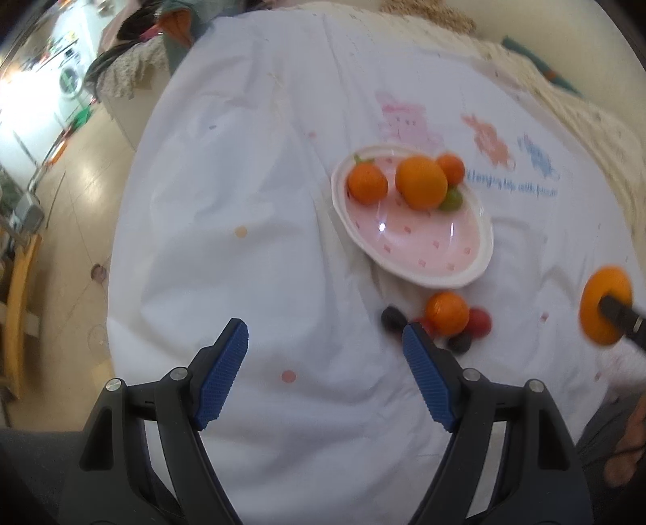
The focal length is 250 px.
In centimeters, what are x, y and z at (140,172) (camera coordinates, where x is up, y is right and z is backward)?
(10.5, -22.4, -22.7)

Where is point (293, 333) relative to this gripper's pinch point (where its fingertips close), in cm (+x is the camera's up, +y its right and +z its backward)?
(-2.2, -2.4, -5.3)

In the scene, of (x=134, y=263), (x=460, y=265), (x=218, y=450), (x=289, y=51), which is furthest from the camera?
(x=289, y=51)

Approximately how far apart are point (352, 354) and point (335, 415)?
0.170 ft

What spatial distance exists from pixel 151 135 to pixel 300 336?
1.009ft

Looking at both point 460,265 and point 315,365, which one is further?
point 460,265

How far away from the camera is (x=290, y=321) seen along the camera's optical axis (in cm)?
18.8

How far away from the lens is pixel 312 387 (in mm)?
170

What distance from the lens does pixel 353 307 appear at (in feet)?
0.677

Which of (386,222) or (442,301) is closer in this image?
(442,301)

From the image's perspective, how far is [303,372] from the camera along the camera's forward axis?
17.3cm

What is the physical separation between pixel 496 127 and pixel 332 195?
43.7 centimetres

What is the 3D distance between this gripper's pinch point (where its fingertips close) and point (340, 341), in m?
0.069

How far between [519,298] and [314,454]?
0.276 m

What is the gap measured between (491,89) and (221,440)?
35.40 inches

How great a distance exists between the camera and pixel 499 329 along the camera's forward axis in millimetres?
213

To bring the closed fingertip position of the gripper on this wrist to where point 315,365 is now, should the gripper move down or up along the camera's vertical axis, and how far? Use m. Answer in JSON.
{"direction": "down", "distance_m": 0.046}

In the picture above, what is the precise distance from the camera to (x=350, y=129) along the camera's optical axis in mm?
306

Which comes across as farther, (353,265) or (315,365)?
(353,265)

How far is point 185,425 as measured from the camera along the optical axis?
0.049m

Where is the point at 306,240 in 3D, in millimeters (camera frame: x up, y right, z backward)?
(16, -16, -219)

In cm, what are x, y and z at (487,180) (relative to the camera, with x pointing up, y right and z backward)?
(11.8, 24.5, -30.3)

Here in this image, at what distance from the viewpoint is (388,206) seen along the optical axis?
26.9cm

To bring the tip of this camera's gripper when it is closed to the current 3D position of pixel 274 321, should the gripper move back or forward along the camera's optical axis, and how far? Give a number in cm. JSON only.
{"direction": "forward", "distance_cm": 5.5}

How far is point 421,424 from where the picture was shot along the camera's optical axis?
6.52 inches

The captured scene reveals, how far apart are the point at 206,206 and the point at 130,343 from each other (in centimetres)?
15.3

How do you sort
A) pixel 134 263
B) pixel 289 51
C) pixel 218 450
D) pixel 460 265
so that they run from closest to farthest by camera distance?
1. pixel 218 450
2. pixel 134 263
3. pixel 460 265
4. pixel 289 51
